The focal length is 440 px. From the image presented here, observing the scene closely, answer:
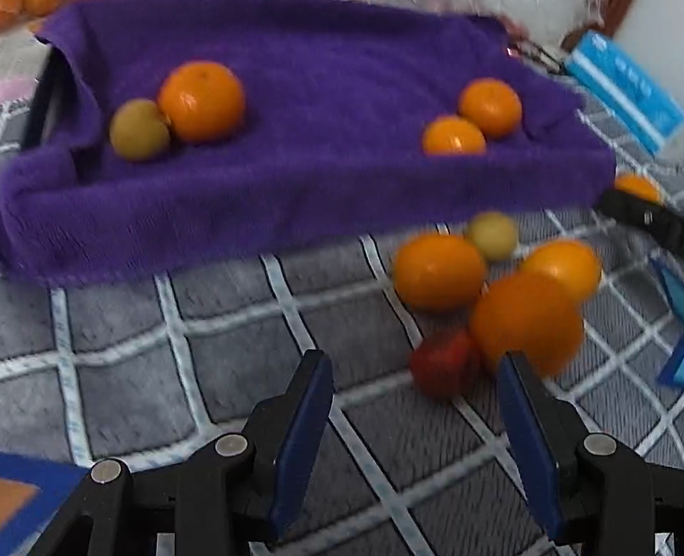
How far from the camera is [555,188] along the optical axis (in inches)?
8.88

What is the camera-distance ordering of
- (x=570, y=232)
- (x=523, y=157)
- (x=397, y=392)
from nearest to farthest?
(x=397, y=392)
(x=523, y=157)
(x=570, y=232)

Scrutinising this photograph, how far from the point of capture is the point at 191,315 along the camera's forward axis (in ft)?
0.466

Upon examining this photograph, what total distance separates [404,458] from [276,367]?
0.050m

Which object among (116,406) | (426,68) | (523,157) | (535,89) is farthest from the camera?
(426,68)

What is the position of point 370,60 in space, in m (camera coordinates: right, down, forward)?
(0.017, -0.162, 0.298)

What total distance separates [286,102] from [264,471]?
21.0 centimetres

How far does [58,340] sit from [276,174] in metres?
0.095

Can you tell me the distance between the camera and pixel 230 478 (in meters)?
0.072

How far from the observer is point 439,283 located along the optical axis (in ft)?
0.511

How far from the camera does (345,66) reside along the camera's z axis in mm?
282

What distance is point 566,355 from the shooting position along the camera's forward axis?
0.137m

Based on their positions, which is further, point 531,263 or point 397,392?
point 531,263

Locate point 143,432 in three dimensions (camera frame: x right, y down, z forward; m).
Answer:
(-0.059, 0.045, 0.114)

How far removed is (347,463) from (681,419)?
0.521ft

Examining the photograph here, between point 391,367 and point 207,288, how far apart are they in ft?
0.231

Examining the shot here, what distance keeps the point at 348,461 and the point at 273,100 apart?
193 millimetres

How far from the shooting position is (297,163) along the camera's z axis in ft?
0.494

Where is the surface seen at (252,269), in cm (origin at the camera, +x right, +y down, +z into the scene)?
(-3.4, -0.3, 16.0)

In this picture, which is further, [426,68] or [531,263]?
[426,68]

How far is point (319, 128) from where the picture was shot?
0.741ft

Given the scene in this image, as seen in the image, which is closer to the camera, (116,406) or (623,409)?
(116,406)

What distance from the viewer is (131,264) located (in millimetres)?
140
